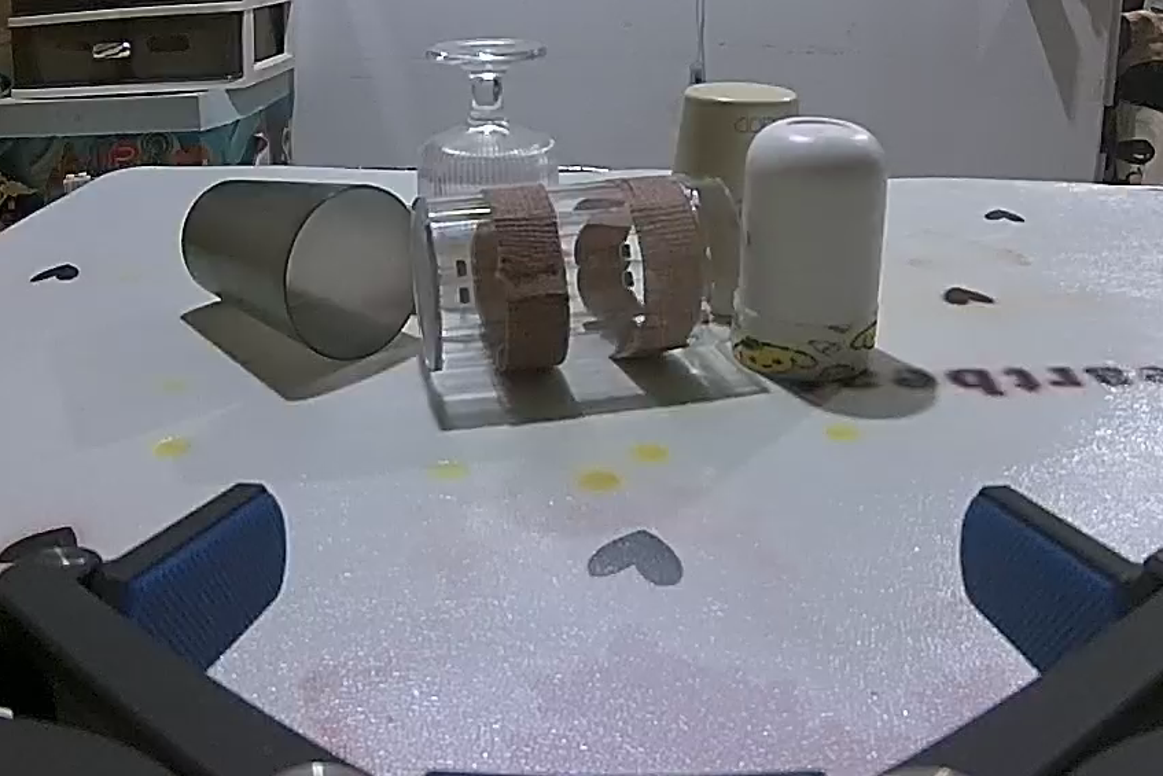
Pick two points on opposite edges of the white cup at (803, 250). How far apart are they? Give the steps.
Real size ≈ 5.9 cm
Opposite edges: (741, 246), (882, 256)
Apparent size = √((882 − 741)² + (256 − 246)²) = 141 px
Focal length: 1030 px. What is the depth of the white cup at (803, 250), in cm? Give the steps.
Distance = focal length × real size / apparent size = 1030 × 5.9 / 141 = 43.1 cm
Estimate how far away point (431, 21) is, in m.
1.315
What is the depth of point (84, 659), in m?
0.073
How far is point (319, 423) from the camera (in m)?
0.382
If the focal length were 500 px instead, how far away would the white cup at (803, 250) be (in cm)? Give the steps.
Distance = focal length × real size / apparent size = 500 × 5.9 / 141 = 20.9 cm
